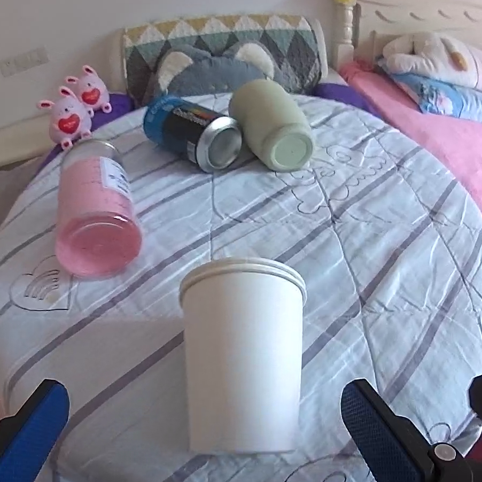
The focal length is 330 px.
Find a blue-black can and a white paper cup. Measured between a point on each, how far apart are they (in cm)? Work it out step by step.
Blue-black can: at (208, 137), depth: about 30.1 cm
White paper cup: at (241, 305), depth: about 15.6 cm
Offset in the image plane: about 15.7 cm
Depth offset = 30.1 - 15.6 = 14.5 cm
Total distance = sqrt(offset in the image plane^2 + depth offset^2) = sqrt(15.7^2 + 14.5^2) = 21.4 cm
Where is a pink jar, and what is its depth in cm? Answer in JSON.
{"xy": [98, 235], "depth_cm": 23.0}
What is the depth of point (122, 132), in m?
0.43
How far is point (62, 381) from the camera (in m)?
0.21
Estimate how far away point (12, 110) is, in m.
1.21
